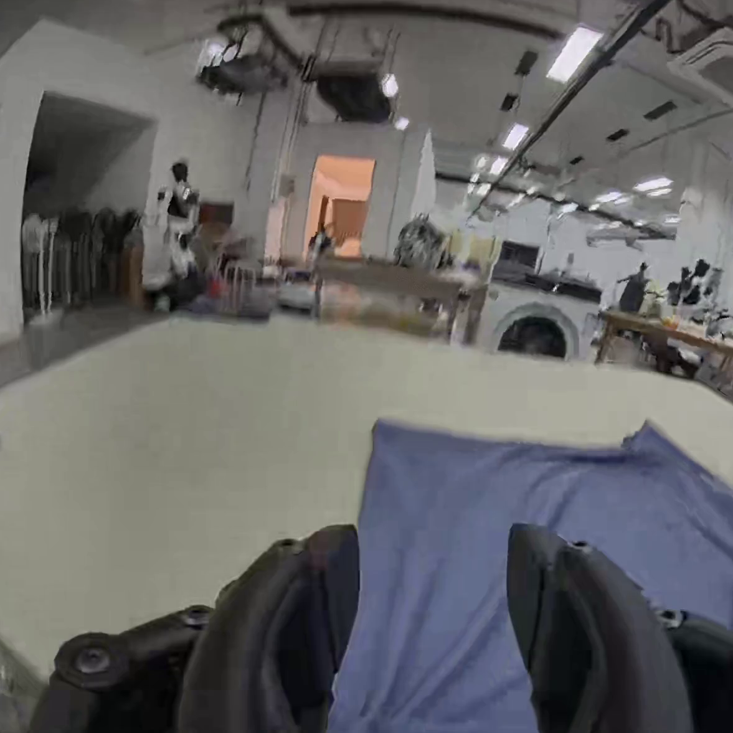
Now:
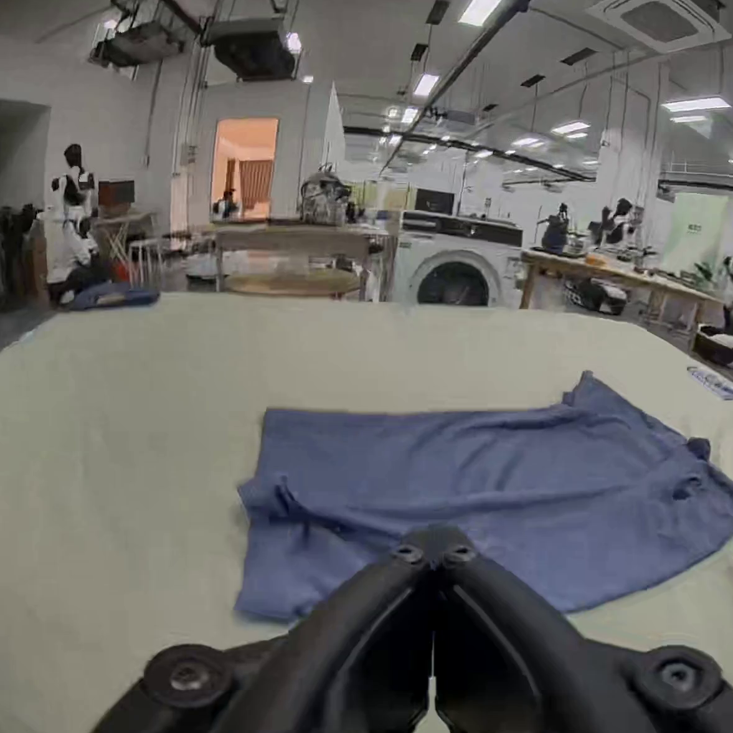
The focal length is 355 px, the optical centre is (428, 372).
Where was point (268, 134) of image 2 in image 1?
[364, 174]
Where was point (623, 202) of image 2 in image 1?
[701, 262]
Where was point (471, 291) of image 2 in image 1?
[549, 343]
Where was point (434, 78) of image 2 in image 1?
[523, 130]
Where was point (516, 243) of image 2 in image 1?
[596, 301]
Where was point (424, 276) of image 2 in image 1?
[507, 327]
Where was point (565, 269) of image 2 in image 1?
[641, 330]
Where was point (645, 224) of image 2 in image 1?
[722, 286]
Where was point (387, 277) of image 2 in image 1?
[473, 325]
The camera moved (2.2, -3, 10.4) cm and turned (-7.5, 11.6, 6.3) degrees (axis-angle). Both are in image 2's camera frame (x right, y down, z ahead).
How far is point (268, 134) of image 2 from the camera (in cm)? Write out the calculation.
Same point in image 1: (364, 174)
Lens distortion: too large to triangulate
Depth by eye ≈ 491.4 cm
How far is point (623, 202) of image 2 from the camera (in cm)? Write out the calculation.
Same point in image 1: (701, 262)
Lens distortion: too large to triangulate
Depth by eye ≈ 386.4 cm
